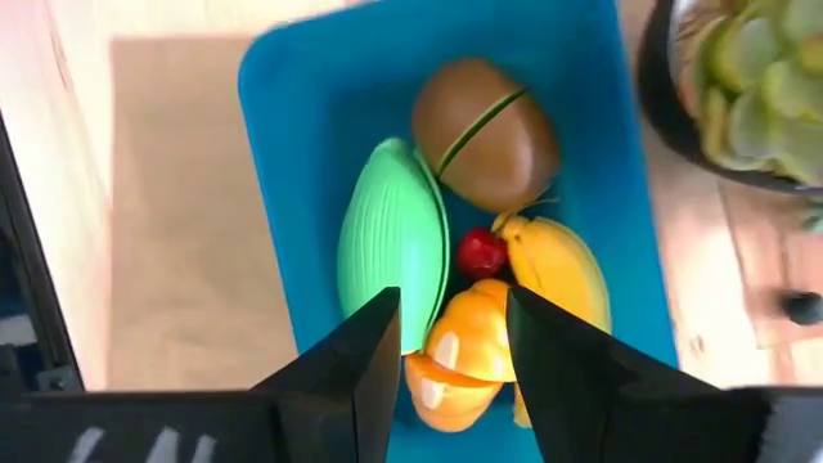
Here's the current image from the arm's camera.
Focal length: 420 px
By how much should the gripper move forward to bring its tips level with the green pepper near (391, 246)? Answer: Roughly 5.6 centimeters
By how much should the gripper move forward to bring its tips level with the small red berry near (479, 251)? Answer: Roughly 7.4 centimeters
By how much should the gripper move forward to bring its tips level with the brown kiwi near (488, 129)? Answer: Roughly 5.8 centimeters
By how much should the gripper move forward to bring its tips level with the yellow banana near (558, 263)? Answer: Roughly 5.8 centimeters
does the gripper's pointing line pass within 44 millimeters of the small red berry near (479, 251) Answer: Yep
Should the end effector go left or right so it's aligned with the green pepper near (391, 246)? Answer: Left
